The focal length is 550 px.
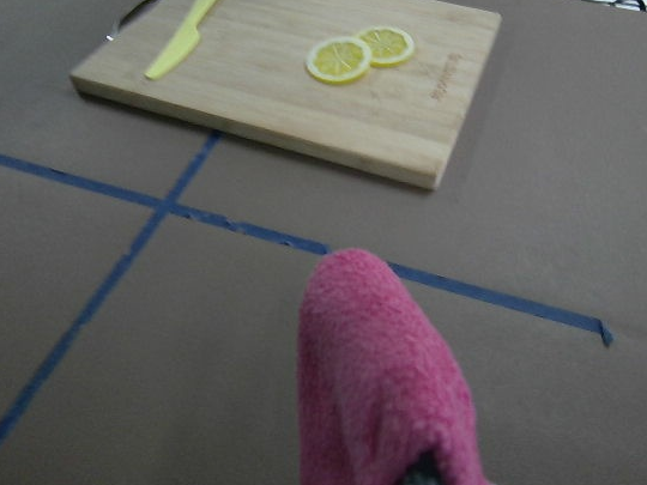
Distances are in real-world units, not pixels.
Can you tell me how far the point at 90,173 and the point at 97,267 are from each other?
0.302ft

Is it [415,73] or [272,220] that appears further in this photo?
[415,73]

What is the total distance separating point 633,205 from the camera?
398 millimetres

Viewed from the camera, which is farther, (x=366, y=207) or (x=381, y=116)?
(x=381, y=116)

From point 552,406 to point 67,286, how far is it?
0.31 metres

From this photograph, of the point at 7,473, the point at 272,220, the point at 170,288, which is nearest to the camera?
the point at 7,473

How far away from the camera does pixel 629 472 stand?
0.29 meters

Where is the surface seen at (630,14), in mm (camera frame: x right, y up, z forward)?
(315, 233, 548)

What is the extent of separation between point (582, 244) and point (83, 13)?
0.52 m

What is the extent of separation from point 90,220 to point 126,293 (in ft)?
0.24

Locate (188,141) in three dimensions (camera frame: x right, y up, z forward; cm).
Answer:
(-10.8, 8.1, 44.7)

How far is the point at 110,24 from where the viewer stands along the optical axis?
0.55m

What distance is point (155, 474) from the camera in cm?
29.5

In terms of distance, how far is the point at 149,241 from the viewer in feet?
1.27

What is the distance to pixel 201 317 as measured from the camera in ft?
1.15

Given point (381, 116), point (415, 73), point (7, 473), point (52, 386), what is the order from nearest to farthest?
point (7, 473) < point (52, 386) < point (381, 116) < point (415, 73)

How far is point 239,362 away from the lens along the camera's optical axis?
1.089ft

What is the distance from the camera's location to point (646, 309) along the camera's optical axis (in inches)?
13.62

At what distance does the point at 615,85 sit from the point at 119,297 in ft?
1.46

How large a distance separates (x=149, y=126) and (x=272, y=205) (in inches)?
5.42

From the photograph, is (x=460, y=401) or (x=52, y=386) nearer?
(x=460, y=401)

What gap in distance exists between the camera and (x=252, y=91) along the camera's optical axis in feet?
1.51

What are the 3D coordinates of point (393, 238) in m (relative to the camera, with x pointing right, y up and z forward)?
(0.049, 0.003, 0.384)
